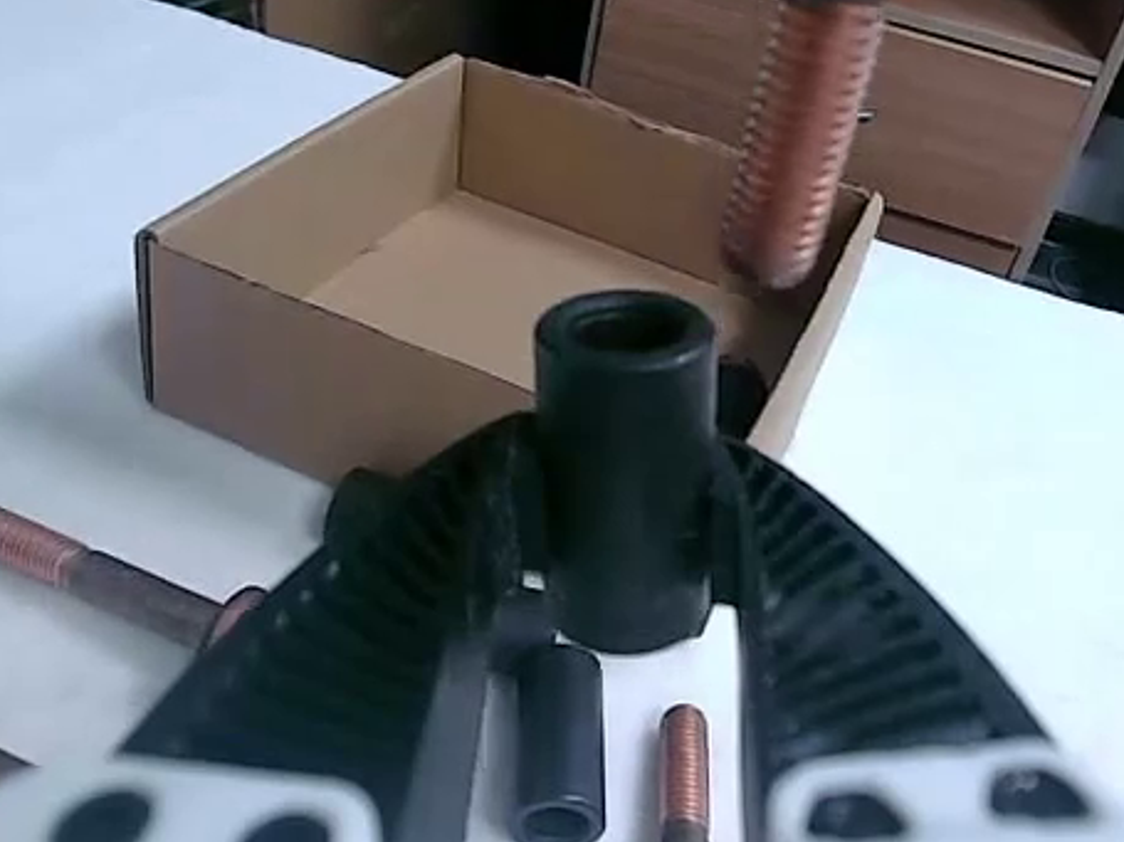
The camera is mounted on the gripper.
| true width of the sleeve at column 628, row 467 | 2.2 cm |
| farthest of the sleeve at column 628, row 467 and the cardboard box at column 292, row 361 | the cardboard box |
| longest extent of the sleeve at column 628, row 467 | 4.2 cm |
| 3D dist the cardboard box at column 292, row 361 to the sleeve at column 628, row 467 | 16.0 cm |
